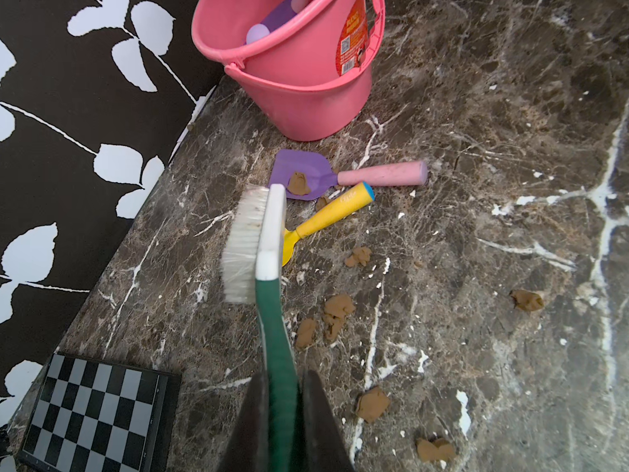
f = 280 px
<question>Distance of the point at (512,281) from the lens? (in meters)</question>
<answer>Roughly 0.283 m</answer>
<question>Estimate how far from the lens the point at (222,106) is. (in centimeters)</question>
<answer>Roughly 53.1 cm</answer>
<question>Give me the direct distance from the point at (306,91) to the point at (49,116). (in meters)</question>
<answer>Roughly 0.413 m</answer>
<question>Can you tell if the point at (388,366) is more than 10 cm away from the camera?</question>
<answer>Yes</answer>
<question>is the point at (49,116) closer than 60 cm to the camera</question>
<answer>Yes</answer>
